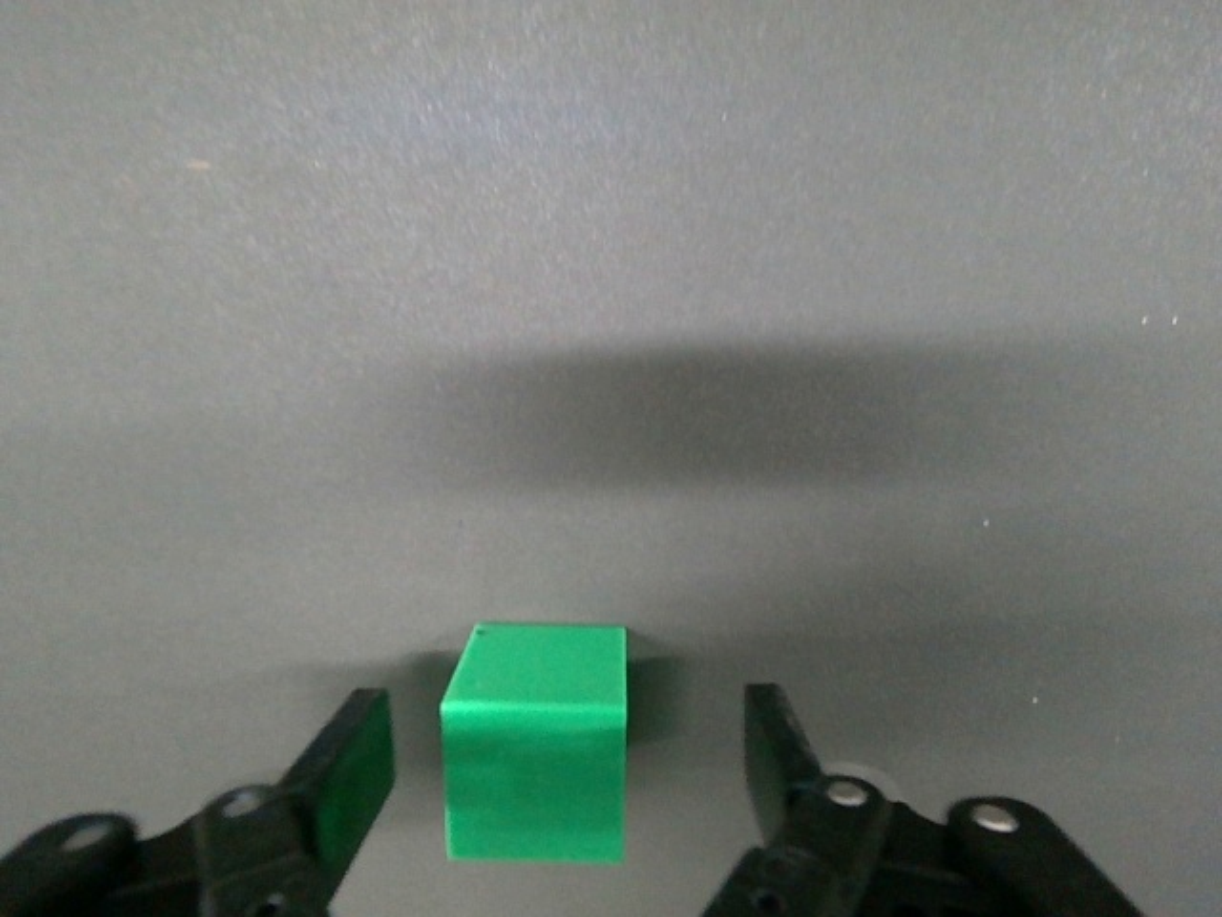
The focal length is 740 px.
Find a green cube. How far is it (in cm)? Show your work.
Position in the image: (535, 744)
Edge pixels: (533, 625), (533, 860)
Span in the image = 860 − 625 = 235 px
Physical span ≈ 4.7 cm
Depth = focal length × physical span ÷ span in the image = 740 × 4.7 ÷ 235 = 14.8 cm
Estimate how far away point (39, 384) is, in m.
0.154
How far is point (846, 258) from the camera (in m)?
0.148
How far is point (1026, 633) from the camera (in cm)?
16.8
